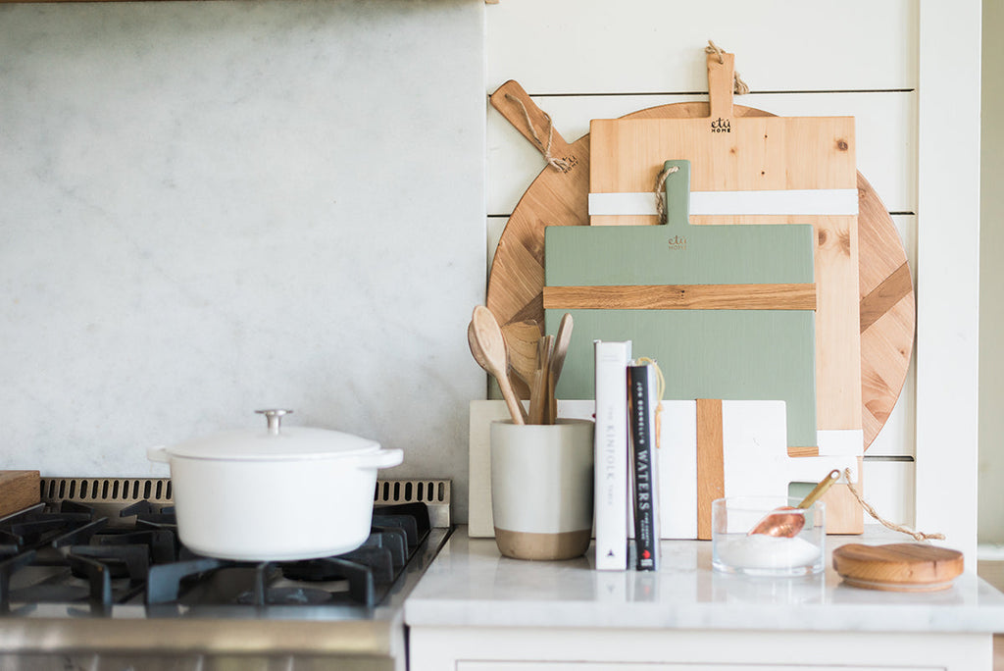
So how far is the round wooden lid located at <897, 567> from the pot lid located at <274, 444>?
Approx. 72.8 centimeters
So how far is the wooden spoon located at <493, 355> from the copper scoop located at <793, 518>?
Approx. 42.7 centimeters
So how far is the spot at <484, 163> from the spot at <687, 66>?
Approx. 32.9 centimeters
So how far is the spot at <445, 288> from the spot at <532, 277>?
Approx. 13.0 centimeters
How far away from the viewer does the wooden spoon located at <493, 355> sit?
Approx. 160.6 centimeters
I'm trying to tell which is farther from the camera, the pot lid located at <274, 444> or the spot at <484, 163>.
The spot at <484, 163>
